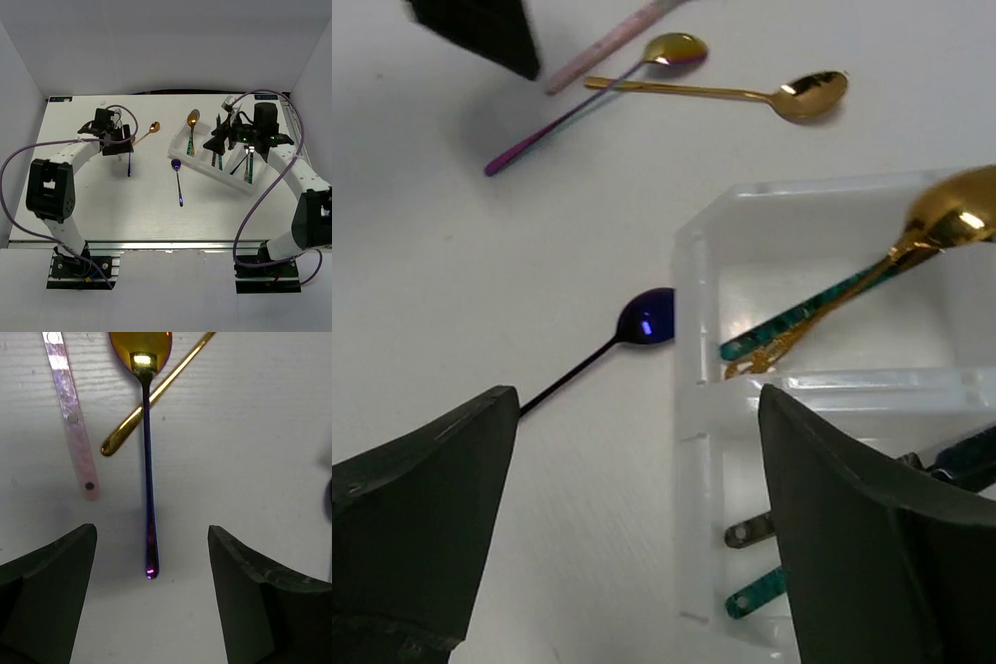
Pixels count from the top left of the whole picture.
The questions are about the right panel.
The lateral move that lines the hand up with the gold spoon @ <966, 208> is 16.3 centimeters right.
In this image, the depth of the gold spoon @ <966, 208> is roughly 27.7 centimeters.
